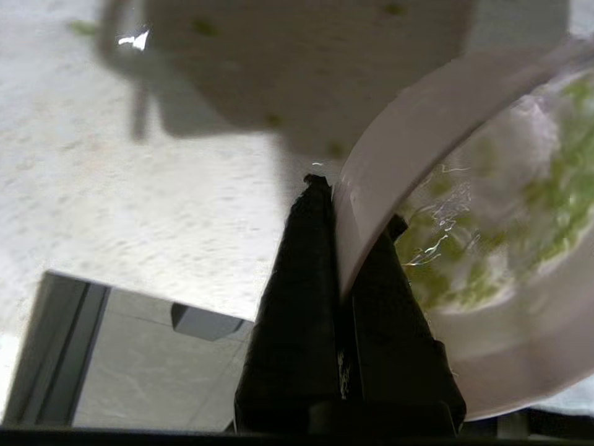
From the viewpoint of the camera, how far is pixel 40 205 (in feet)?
0.653

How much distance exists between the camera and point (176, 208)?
0.215 meters

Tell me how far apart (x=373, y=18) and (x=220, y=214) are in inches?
4.87

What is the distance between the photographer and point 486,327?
0.588ft

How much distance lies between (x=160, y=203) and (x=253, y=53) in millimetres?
90

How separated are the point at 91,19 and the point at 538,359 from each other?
0.784ft

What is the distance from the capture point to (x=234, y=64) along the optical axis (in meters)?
0.183

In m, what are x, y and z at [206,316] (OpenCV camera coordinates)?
(-0.059, 0.062, 0.263)

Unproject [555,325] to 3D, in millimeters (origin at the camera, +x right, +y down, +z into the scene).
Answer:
(114, 45, 173)

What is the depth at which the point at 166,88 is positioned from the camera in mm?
182

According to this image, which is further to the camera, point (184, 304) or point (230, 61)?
point (184, 304)

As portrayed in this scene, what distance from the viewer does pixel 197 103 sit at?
188 mm

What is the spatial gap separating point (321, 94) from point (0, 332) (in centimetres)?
23.7

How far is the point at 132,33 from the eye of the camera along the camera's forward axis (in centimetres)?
16.9

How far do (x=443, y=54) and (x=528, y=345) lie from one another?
0.142 meters

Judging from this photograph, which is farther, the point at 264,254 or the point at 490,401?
the point at 264,254

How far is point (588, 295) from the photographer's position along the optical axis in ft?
0.554

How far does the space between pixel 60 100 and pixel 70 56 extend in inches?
0.78

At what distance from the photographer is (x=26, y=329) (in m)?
0.241

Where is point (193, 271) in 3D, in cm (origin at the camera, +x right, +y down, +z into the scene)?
(-6.1, 2.9, 24.0)
